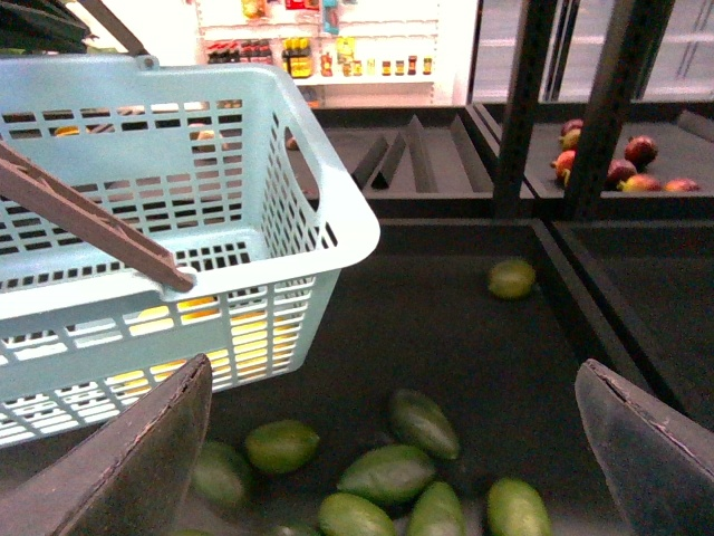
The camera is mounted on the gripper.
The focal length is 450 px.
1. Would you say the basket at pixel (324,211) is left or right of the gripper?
left
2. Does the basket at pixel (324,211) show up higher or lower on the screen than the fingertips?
higher
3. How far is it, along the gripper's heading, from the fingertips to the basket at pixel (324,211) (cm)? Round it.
24
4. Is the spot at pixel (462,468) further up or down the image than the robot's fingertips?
down
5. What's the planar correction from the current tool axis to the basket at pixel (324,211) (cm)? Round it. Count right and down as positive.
-3, 6
